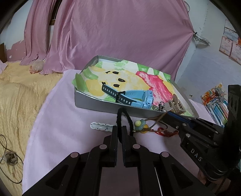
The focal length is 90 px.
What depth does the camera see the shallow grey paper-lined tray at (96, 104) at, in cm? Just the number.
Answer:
15.2
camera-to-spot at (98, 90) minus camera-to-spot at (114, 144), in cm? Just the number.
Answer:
12.1
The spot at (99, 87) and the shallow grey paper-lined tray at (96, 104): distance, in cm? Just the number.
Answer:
7.5
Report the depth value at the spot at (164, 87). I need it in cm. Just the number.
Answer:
34.0
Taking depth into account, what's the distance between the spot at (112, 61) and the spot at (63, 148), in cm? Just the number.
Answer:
32.8
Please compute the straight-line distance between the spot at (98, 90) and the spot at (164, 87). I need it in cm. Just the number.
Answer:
26.9
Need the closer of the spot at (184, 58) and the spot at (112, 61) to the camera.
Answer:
spot at (112, 61)
